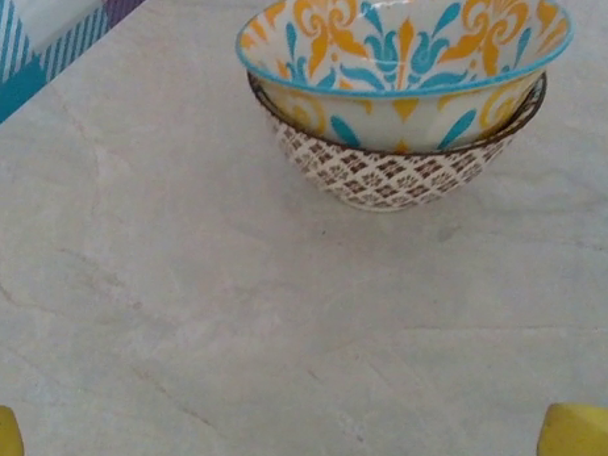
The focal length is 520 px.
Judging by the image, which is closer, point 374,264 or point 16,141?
point 374,264

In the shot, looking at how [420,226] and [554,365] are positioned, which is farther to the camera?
[420,226]

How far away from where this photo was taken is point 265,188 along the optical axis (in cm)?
25.1

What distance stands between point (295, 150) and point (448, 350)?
0.306 ft

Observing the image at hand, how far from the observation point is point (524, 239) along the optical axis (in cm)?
22.7

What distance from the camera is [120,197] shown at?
0.818ft

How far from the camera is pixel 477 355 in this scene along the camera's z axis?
190 millimetres

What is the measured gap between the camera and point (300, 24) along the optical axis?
23.5 cm

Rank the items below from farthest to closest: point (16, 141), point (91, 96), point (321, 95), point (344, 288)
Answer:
point (91, 96) > point (16, 141) > point (344, 288) > point (321, 95)

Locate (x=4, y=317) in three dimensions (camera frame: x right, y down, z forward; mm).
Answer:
(-123, 37, 204)

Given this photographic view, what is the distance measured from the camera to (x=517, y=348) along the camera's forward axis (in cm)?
19.2

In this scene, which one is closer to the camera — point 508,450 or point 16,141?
point 508,450

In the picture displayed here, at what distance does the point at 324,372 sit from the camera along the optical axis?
0.19 m

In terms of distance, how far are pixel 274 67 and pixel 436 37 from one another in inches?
3.13

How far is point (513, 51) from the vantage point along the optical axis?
8.37 inches

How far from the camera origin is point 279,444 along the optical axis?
0.553 feet

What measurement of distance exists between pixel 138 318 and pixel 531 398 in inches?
5.79

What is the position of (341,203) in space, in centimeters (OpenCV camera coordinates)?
(1.7, -1.2, 24.4)

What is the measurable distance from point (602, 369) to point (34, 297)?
0.724ft

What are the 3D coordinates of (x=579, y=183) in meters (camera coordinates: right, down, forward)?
(0.129, -0.021, 0.250)

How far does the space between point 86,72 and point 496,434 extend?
12.16 inches

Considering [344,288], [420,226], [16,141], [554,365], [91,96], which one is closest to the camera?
[554,365]

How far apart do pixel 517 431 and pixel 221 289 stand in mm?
119
